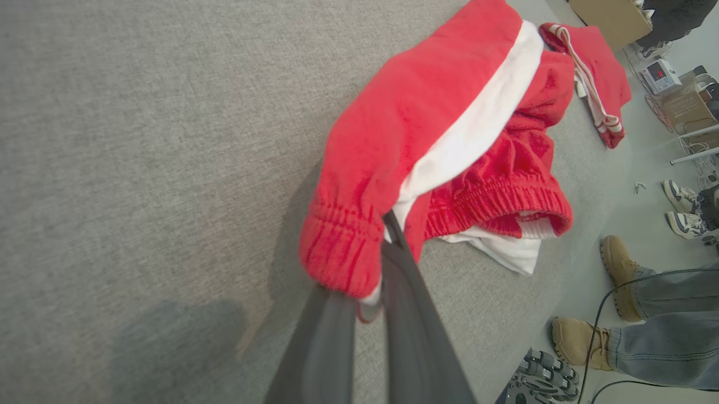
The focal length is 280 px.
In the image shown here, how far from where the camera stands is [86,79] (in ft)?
0.34

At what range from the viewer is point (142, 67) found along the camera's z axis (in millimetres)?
115

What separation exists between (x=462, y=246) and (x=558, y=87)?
12.2 cm

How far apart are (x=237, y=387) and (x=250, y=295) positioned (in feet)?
0.11

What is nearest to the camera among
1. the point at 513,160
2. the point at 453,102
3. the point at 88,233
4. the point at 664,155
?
the point at 88,233

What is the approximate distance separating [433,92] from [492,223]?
3.44 inches

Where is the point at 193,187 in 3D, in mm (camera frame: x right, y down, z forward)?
(-68, -6, 113)

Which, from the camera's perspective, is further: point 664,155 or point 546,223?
point 664,155

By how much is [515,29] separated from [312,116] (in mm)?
165

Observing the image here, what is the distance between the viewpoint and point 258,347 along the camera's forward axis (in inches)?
4.39

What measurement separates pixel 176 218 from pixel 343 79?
11.6cm

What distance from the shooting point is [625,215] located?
1140mm

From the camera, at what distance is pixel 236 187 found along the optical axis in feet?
0.40

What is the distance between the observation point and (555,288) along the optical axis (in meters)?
0.24

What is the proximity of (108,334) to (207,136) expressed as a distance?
8.1 cm

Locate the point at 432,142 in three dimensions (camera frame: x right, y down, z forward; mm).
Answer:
(28, -23, 106)

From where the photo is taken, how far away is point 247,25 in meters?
0.14

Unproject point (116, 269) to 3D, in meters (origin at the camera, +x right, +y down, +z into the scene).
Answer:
(-0.086, 0.024, 0.095)

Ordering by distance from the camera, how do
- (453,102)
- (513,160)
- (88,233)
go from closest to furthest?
(88,233)
(453,102)
(513,160)

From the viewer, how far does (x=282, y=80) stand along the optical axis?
0.473 feet

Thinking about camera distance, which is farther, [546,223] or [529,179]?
[546,223]

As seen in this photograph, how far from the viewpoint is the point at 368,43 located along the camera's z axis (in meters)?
0.18
